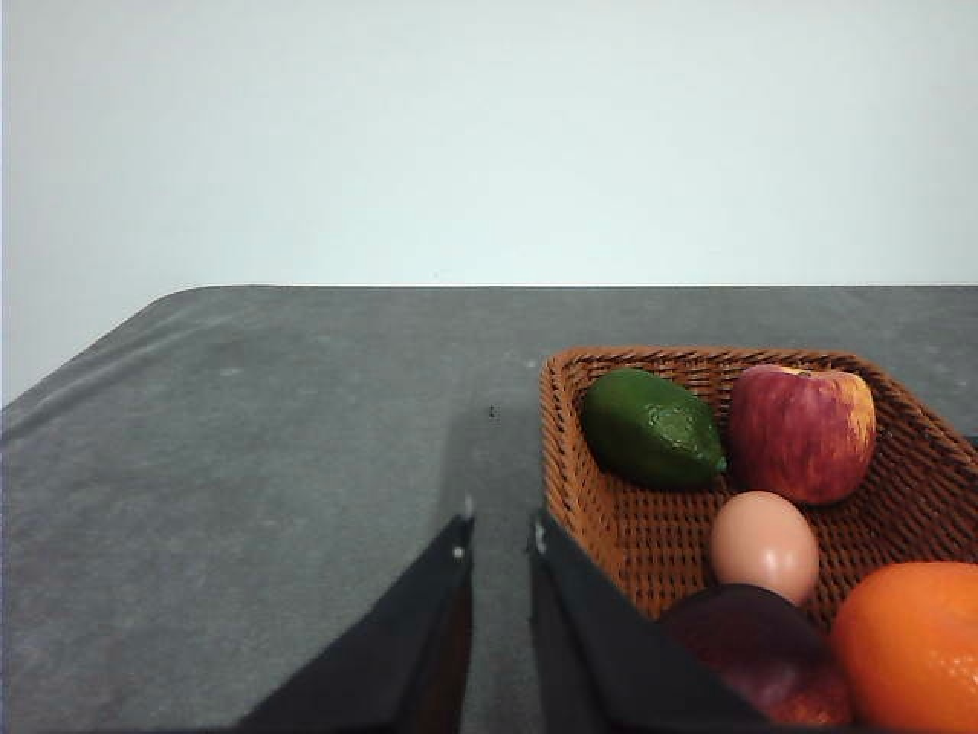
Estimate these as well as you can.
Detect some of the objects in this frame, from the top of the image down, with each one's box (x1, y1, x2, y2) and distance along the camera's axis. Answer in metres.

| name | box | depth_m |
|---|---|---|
| brown wicker basket | [541, 346, 978, 630] | 0.332 |
| red apple | [727, 364, 876, 505] | 0.336 |
| green avocado | [581, 367, 726, 489] | 0.363 |
| brown egg | [709, 491, 819, 606] | 0.286 |
| orange fruit | [830, 561, 978, 732] | 0.217 |
| red apple | [659, 584, 853, 725] | 0.208 |

